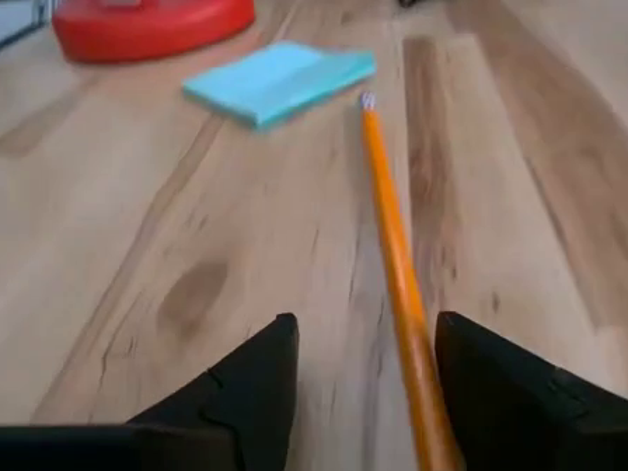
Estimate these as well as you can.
Query: What distance is the pencil seen at 440,467 from the robot's fingertips, in centimetres?
Result: approx. 3.3 cm
Query: What would it take, sideways and vertically, for the arm to point at the blue notepad seen at 288,76, in centimetres?
Result: 3.3 cm left, 5.8 cm up
Query: how much further forward from fingertips to the blue notepad seen at 288,76
(in centimetres)
Result: approx. 16.7 cm
